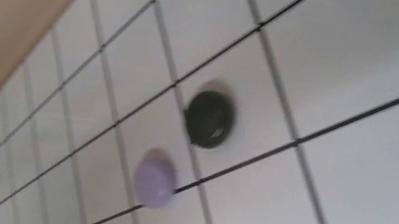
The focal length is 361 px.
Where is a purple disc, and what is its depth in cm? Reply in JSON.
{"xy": [155, 180], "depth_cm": 34.0}
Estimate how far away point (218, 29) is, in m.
0.317
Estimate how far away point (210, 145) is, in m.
0.305
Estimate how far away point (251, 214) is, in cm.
28.9
